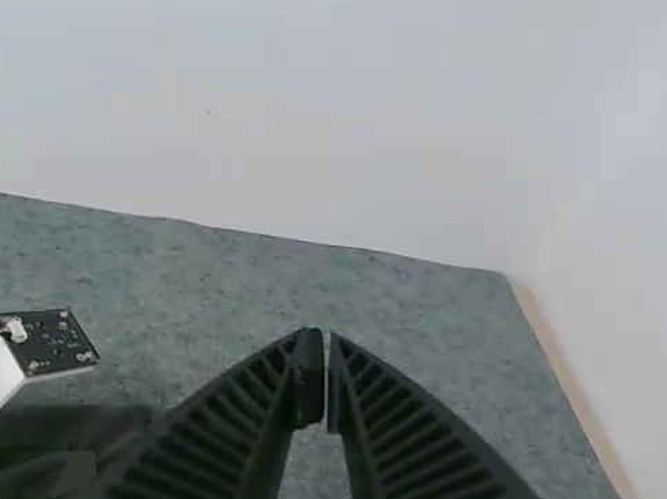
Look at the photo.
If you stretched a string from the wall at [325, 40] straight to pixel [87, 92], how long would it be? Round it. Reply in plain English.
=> About 8 inches apart.
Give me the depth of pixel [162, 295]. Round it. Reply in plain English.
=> Estimated at 21 inches.
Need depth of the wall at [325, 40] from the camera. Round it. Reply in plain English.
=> About 20 inches.
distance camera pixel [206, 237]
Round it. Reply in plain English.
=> 24 inches from the camera.
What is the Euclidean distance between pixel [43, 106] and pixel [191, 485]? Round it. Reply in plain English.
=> About 20 inches apart.
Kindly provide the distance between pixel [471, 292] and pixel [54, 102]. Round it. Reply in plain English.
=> roughly 18 inches
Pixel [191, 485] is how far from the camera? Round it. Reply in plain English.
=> About 3 inches.
